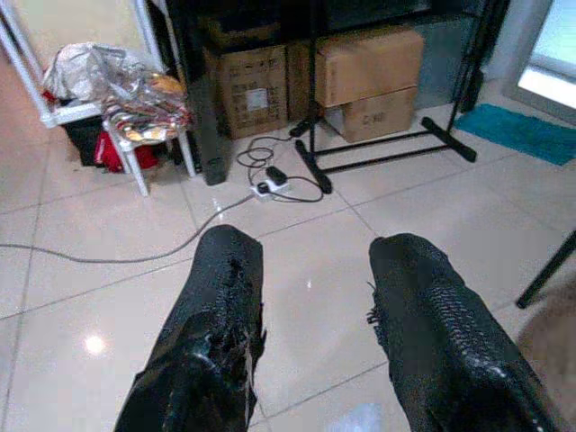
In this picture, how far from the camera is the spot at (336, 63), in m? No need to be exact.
1.3 m
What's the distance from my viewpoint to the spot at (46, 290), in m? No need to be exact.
1.1 m
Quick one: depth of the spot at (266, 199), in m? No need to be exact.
1.3 m
